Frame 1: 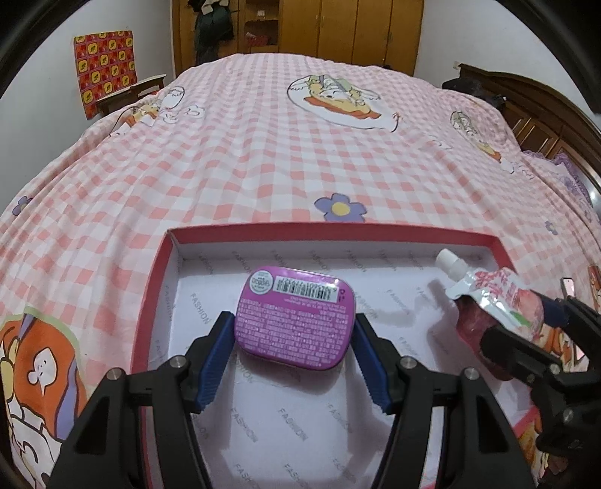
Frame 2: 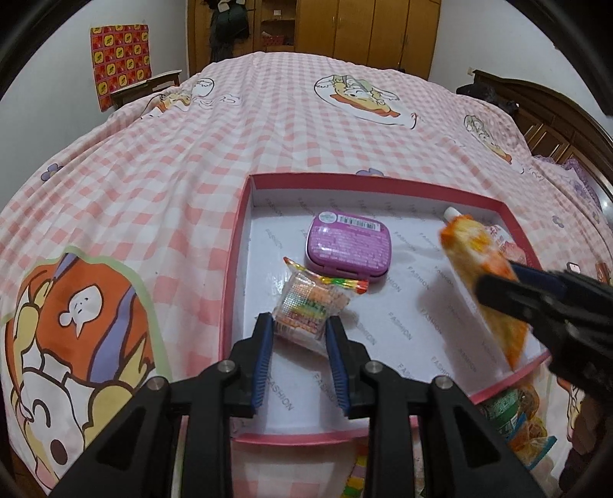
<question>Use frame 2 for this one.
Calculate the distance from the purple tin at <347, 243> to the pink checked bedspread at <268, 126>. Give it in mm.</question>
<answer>about 252 mm</answer>
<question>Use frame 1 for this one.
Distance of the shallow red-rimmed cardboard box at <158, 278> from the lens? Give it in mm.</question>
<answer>about 120 mm</answer>
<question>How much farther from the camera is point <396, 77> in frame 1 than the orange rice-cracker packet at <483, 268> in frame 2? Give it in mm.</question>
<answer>473 mm</answer>
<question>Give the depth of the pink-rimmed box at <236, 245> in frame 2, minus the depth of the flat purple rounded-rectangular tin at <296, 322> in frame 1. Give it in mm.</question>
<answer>34 mm</answer>
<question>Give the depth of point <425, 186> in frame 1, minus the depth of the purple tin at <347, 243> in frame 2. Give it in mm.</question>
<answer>114 mm</answer>
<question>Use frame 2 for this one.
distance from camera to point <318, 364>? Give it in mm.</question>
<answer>about 122 mm</answer>
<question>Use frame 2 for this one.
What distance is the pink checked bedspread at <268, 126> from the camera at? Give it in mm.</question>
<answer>about 302 mm</answer>
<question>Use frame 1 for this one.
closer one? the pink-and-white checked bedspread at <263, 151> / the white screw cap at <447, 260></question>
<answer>the white screw cap</answer>
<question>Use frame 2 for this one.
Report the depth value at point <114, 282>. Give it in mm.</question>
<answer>about 130 mm</answer>
